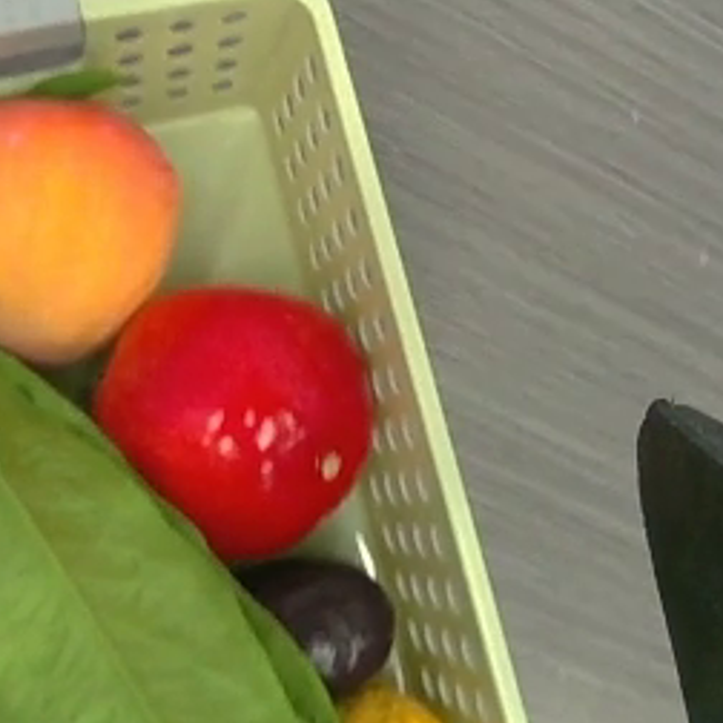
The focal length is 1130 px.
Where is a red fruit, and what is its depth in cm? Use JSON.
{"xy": [236, 397], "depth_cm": 28.5}
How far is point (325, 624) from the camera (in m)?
0.303
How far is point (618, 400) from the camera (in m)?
0.387
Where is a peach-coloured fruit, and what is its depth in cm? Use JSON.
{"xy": [50, 196], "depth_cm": 29.0}
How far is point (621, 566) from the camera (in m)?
0.377
